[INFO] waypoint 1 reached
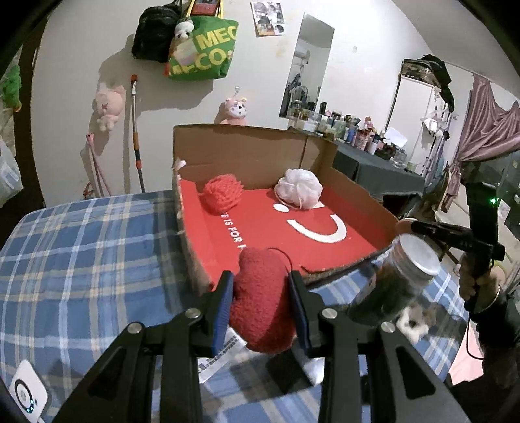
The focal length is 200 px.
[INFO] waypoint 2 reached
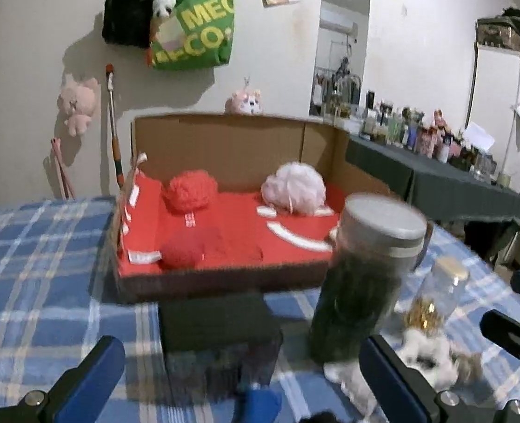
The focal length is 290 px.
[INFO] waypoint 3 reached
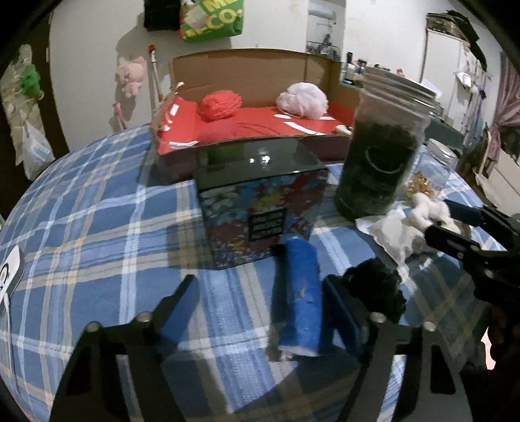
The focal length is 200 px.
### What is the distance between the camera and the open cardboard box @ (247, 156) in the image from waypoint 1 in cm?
38.0 centimetres

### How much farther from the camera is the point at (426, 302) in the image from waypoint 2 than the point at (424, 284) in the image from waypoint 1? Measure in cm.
9.4 centimetres

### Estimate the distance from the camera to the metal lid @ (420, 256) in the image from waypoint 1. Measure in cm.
14.2 centimetres

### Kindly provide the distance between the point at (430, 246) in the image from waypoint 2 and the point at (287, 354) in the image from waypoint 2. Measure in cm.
34.0 centimetres

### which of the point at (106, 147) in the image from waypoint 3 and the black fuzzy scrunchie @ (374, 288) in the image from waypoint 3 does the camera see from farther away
the point at (106, 147) in the image from waypoint 3

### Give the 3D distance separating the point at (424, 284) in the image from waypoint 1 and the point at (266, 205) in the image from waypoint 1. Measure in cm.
31.1 centimetres

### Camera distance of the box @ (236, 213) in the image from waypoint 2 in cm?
42.5 centimetres

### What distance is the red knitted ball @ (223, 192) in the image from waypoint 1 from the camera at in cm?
32.3 centimetres

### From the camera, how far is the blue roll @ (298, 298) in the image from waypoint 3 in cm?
9.6 centimetres

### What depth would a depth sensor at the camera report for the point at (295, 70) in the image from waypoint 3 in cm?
33.5 centimetres

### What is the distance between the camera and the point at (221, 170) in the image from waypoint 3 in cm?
9.1 centimetres

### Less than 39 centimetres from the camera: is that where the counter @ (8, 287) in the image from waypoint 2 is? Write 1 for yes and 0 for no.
1

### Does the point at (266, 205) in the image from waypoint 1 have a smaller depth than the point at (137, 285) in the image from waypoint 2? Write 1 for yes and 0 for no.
0

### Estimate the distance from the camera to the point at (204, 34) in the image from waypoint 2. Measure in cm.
93.6 centimetres

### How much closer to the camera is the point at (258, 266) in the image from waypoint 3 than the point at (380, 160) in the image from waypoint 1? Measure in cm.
101.8 centimetres

